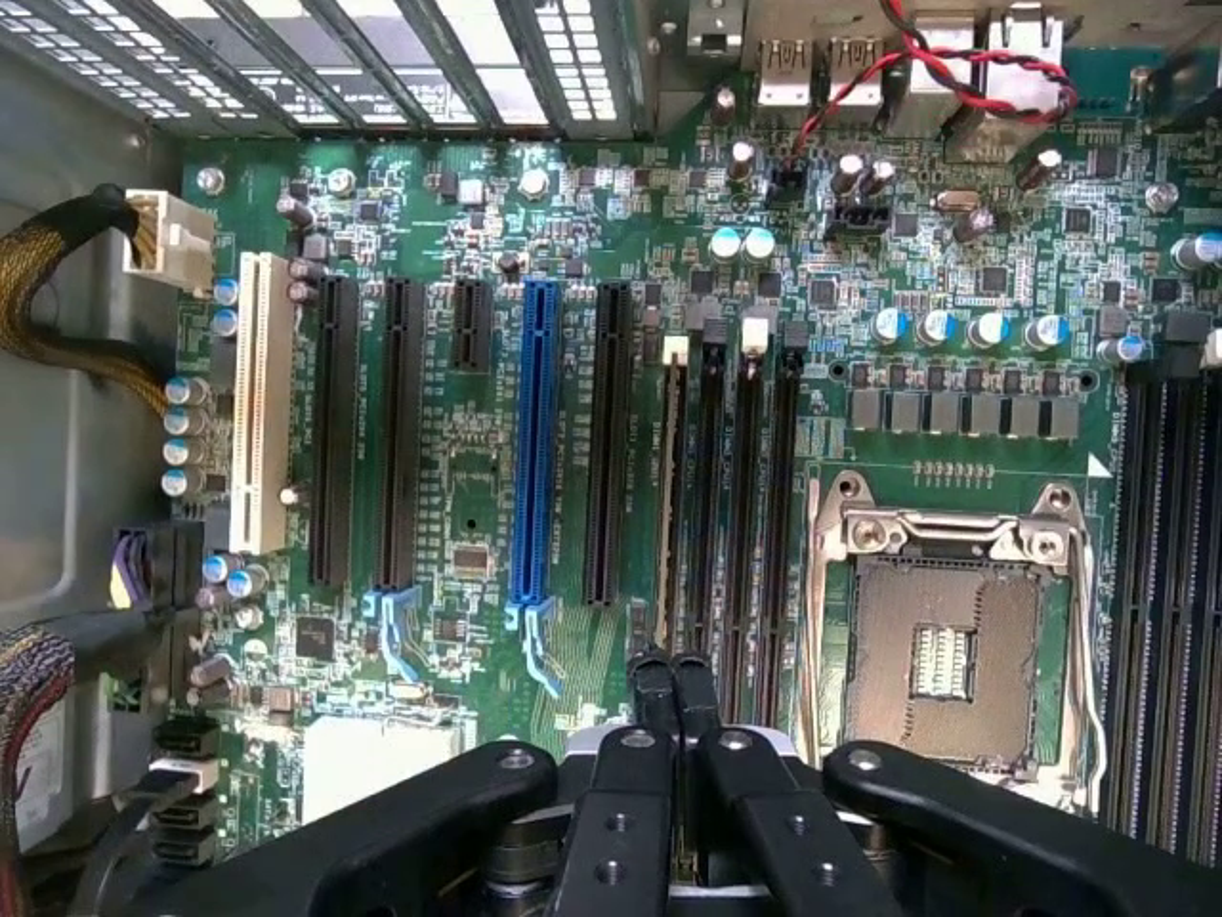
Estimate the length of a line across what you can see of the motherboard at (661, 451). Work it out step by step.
Real size ≈ 27.1 cm
Endpoints: (168, 475), (1128, 430)
Size in pixels = sqrt((1128 - 168)^2 + (475 - 430)^2) = 961 px
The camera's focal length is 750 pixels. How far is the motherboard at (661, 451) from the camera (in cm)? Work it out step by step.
Distance = focal length * real size / size in pixels = 750 * 27.1 / 961 = 21.1 cm
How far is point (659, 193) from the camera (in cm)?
21.3
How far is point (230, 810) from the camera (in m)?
0.231
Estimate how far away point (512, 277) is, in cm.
21.8
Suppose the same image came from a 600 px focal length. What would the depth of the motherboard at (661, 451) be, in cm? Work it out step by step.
Distance = focal length * real size / size in pixels = 600 * 27.1 / 961 = 16.9 cm
